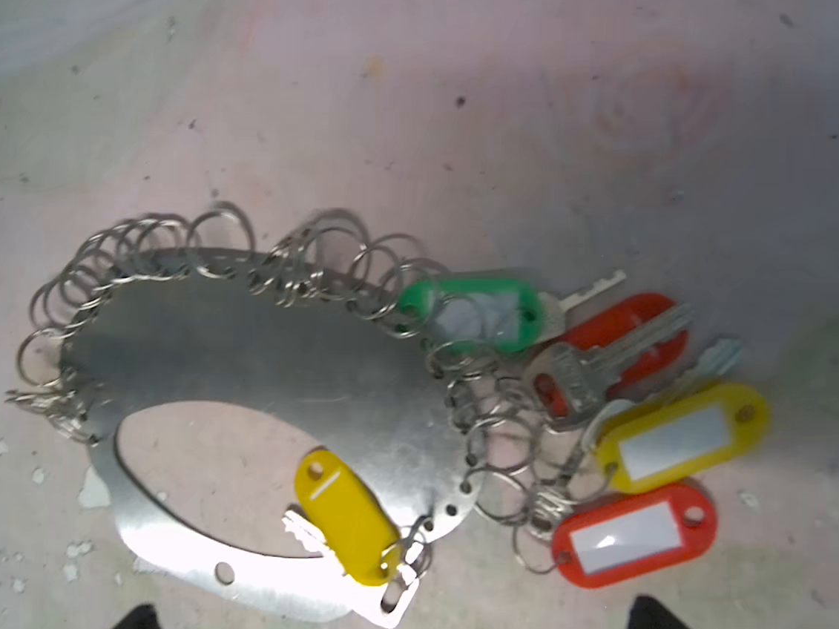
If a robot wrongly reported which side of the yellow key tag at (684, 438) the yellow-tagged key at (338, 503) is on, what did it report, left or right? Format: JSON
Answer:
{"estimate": "right"}
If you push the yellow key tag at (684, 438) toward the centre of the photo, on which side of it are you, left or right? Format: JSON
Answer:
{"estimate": "right"}
